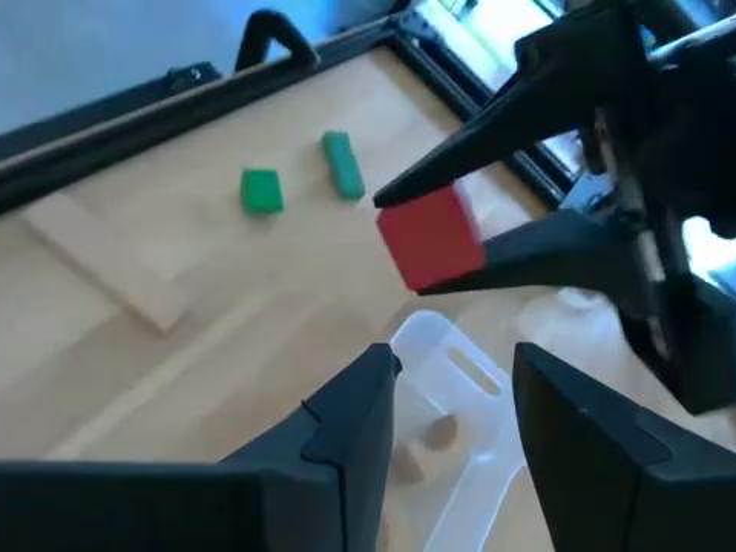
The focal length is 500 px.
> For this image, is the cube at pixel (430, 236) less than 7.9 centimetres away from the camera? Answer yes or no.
no
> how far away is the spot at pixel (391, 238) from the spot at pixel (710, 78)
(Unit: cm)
10.7
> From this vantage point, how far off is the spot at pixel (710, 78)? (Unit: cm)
13.5
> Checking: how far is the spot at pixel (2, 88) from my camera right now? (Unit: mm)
1278
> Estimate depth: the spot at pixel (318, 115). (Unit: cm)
52.8
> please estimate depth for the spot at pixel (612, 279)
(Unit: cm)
16.6
